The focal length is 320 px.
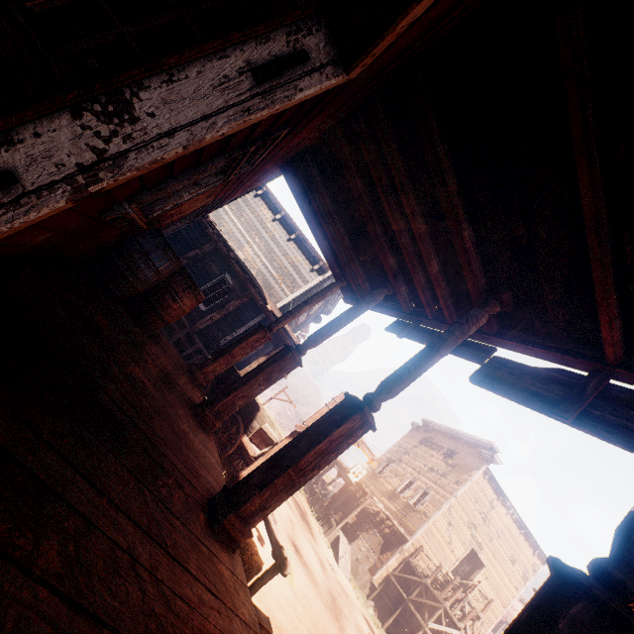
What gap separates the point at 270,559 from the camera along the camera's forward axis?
23.5 ft

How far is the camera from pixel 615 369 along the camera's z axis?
9.48ft

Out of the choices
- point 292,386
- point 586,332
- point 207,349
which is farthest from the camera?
point 292,386

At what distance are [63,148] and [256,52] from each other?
931 mm

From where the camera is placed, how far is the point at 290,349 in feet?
15.7

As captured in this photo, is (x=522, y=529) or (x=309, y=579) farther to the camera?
(x=522, y=529)

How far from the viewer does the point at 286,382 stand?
72.0 metres

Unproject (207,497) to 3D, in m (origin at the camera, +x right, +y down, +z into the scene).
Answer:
(-1.00, 1.65, 2.89)

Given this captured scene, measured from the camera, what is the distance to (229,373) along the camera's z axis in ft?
27.7

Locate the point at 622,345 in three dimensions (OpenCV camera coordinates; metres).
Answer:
(2.78, 0.26, 2.88)

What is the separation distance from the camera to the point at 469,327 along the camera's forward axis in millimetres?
3516

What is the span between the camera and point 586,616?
132 cm

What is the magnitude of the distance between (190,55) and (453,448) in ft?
94.0

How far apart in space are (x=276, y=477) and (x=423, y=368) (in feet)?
5.90

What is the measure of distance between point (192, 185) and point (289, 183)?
10.1ft

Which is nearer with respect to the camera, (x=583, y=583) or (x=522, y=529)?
(x=583, y=583)

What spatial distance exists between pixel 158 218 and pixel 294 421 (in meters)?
62.3

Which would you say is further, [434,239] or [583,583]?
[434,239]

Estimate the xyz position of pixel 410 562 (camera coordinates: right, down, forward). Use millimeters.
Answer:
(5606, 14683, 18984)

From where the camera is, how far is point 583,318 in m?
3.10

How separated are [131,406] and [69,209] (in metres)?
1.55

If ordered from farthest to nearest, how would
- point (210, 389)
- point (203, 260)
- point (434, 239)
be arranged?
point (203, 260) > point (210, 389) > point (434, 239)

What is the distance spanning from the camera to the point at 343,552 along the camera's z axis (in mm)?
17781
